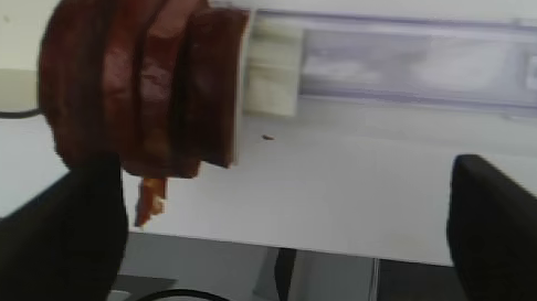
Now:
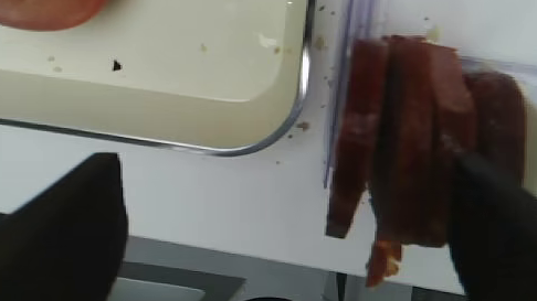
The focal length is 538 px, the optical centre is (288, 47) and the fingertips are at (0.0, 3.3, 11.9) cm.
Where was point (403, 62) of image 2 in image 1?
out of view
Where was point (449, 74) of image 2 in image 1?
[175, 10]
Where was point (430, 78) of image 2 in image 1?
[141, 11]
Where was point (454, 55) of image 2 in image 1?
out of view
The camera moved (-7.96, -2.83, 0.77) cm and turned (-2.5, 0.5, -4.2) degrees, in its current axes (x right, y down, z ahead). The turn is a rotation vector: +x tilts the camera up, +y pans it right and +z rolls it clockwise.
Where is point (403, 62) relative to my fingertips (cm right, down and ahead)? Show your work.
Same point in image 1: out of view, so can't triangulate
Depth ≈ 14.7 cm
Right of the camera = (x − centre x) × depth ÷ focal length = (403 − 288) × 14.7 ÷ 538 = 3.1 cm
Down from the camera = (y − centre y) × depth ÷ focal length = (62 − 47) × 14.7 ÷ 538 = 0.4 cm
Offset = (right, down, depth) − fingertips = (3.1, 0.4, 14.7) − (0.0, 3.3, 11.9) = (3.1, -2.9, 2.8) cm
Between the fingers? no
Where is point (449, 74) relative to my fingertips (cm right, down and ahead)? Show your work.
Same point in image 1: (175, 10)
Lens distortion: small
With the camera's turn undone = (175, 10) rotated by (2.5, -0.5, 4.2) degrees = (173, -22)
Shift in x = 173 − 449 = -276 px
Pixels from centre = 173 − 288 = -115 px
Depth = (focal length × move right − pixels from centre × move ahead) ÷ shift = (538 × (-7.96) − (-115) × 0.77) ÷ (-276) = (-4282.48 − (-88.55)) ÷ (-276) = -4193.93 ÷ (-276) = 15.2 cm
Right of the camera = (x − centre x) × depth ÷ focal length = (449 − 288) × 15.2 ÷ 538 = 4.5 cm
Down from the camera = (y − centre y) × depth ÷ focal length = (74 − 47) × 15.2 ÷ 538 = 0.8 cm
Offset = (right, down, depth) − fingertips = (4.5, 0.8, 15.2) − (0.0, 3.3, 11.9) = (4.5, -2.5, 3.3) cm
Between the fingers? no
